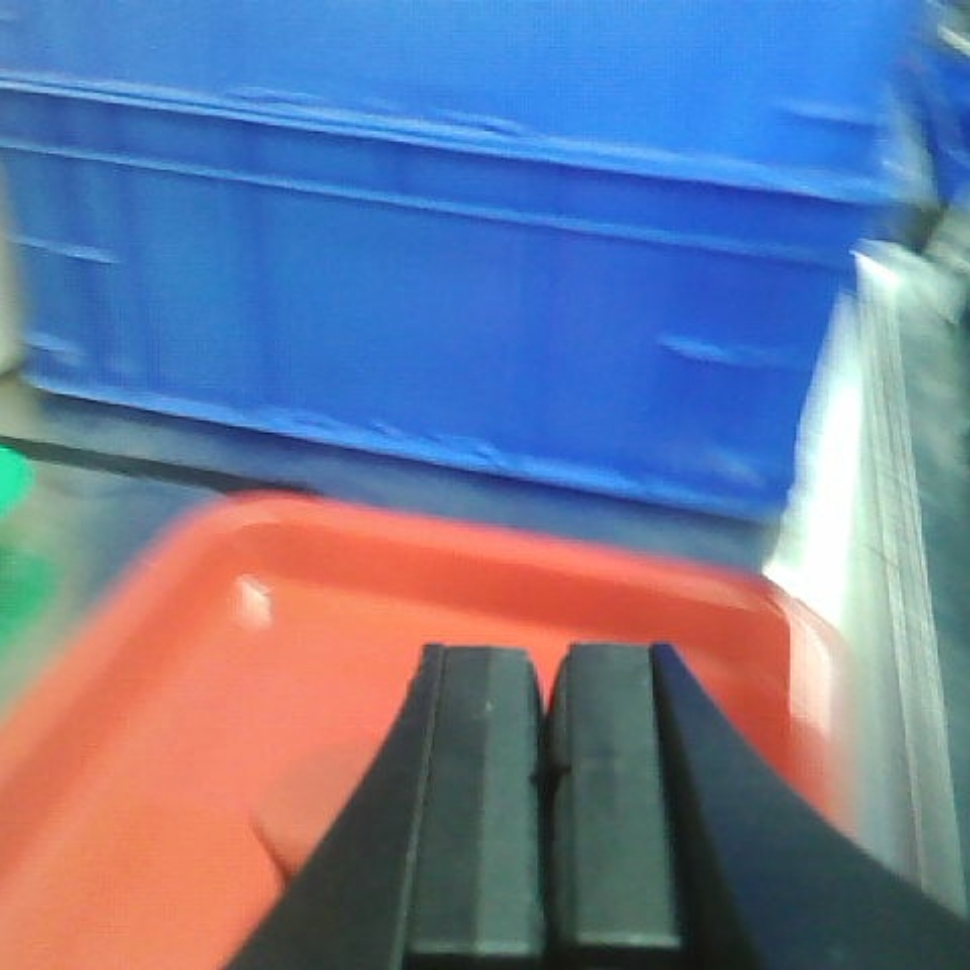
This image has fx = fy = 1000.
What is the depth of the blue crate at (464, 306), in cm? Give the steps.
True size ≈ 38.5 cm
Edge pixels: (21, 255), (818, 347)
Size in the image = √((818 − 21)² + (347 − 255)²) = 802 px
Distance from the camera = focal length × true size / size in the image = 1000 × 38.5 / 802 = 48.0 cm
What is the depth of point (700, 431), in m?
0.460
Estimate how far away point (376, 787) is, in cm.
8.8
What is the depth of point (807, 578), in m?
0.438
